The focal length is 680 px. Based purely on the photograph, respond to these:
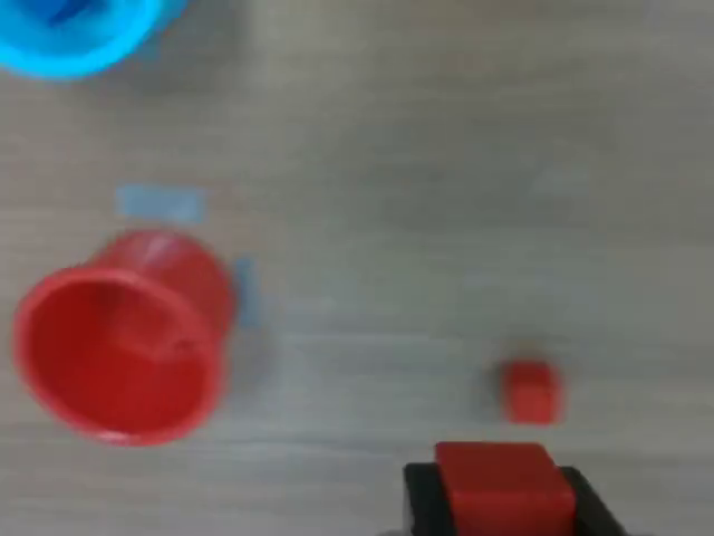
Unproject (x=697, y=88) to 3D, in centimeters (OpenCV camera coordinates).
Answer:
(15.6, -8.3, 31.5)

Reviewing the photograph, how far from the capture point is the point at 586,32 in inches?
12.16

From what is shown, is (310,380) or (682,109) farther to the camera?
(310,380)

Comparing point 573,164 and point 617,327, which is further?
point 617,327

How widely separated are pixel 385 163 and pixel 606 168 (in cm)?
10.7

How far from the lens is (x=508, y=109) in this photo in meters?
0.324

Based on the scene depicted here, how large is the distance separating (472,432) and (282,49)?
0.237m

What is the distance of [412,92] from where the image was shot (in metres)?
0.324

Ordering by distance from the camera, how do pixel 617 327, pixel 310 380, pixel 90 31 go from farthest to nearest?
1. pixel 310 380
2. pixel 617 327
3. pixel 90 31

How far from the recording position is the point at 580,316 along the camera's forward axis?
1.198 feet

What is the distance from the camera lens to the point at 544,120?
1.066ft

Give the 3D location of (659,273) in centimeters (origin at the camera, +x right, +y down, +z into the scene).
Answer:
(15.6, 0.1, 35.2)

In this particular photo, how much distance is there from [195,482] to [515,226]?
0.253 m

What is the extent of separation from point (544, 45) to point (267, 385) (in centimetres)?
23.4

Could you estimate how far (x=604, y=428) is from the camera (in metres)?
0.394

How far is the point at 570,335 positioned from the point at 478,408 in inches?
2.66

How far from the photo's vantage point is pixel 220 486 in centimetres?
43.0

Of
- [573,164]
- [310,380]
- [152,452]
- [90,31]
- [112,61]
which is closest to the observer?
[112,61]

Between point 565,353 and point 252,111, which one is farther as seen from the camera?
point 565,353

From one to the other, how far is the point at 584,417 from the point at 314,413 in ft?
0.508

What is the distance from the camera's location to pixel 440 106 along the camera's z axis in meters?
0.325

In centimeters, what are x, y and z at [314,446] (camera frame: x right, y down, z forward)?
(-2.5, 10.6, 41.2)

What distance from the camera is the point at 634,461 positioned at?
0.402 metres
